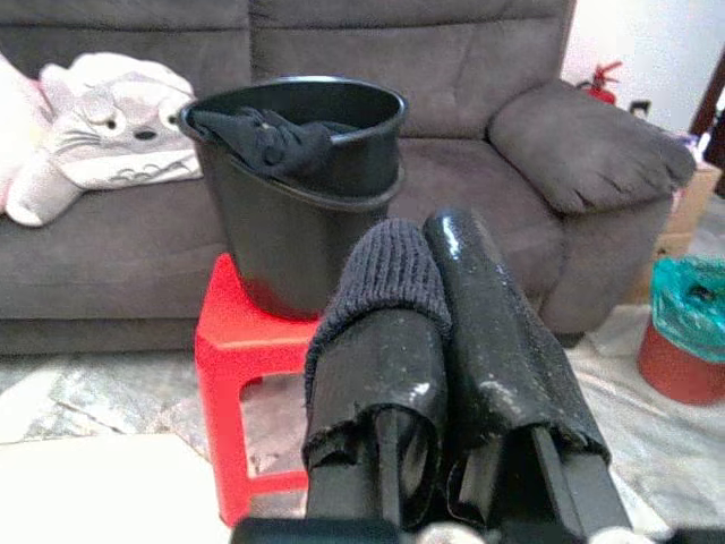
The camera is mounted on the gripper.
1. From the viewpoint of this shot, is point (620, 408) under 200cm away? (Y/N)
Y
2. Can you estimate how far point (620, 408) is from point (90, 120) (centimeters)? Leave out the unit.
128.3
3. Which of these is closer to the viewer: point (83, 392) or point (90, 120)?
point (90, 120)
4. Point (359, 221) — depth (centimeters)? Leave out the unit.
58.0
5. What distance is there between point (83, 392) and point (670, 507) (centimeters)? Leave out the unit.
126.4
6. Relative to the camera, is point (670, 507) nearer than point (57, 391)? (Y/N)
Y
